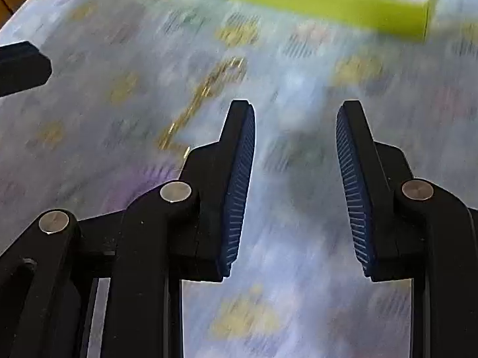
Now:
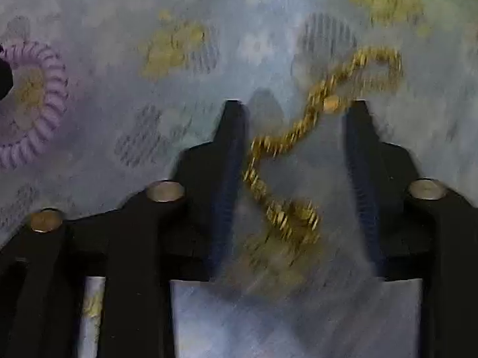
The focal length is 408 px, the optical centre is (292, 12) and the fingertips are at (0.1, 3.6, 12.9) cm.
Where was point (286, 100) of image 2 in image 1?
[184, 99]
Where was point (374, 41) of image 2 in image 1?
[229, 57]
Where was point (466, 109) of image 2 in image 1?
[283, 82]
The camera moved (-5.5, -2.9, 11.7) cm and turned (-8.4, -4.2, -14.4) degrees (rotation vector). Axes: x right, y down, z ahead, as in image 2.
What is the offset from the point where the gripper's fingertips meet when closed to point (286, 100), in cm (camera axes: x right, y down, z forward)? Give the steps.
In image 1: (184, 99)
Lens distortion: small
Corrected for the turn = (184, 99) rotated by (8.4, 4.2, 14.4) degrees = (206, 13)
Disparity in y = 13 - 100 = -87 px
Pixels from centre = 13 - 12 = 1 px
Depth = (focal length · move down - pixels from centre · move ahead) / disparity = (408 · (-2.9) - 1 · 11.7) / (-87) = (-1183.2 - 11.7) / (-87) = -1194.9 / (-87) = 13.7 cm
Right of the camera = (x - centre x) · depth / focal length = (286 - 292) · 13.7 / 408 = -0.2 cm
Down from the camera = (y - centre y) · depth / focal length = (100 - 12) · 13.7 / 408 = 3.0 cm
From the fingertips = (right, down, depth) - fingertips = (-0.2, 3.0, 13.7) - (0.1, 3.6, 12.9) = (-0.3, -0.6, 0.8) cm
Between the fingers? maybe
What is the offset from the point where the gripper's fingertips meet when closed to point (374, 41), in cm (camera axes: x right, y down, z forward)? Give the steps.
In image 1: (229, 57)
Lens distortion: small
Corrected for the turn = (229, 57) rotated by (8.4, 4.2, 14.4) degrees = (258, -16)
Disparity in x = 258 - 374 = -116 px
Pixels from centre = 258 - 292 = -34 px
Depth = (focal length · move right - pixels from centre · move ahead) / disparity = (408 · (-5.5) - (-34) · 11.7) / (-116) = (-2244 - (-397.8)) / (-116) = -1846.2 / (-116) = 15.9 cm
Right of the camera = (x - centre x) · depth / focal length = (374 - 292) · 15.9 / 408 = 3.2 cm
Down from the camera = (y - centre y) · depth / focal length = (41 - 12) · 15.9 / 408 = 1.1 cm
From the fingertips = (right, down, depth) - fingertips = (3.2, 1.1, 15.9) - (0.1, 3.6, 12.9) = (3.1, -2.5, 3.0) cm
Between the fingers? no
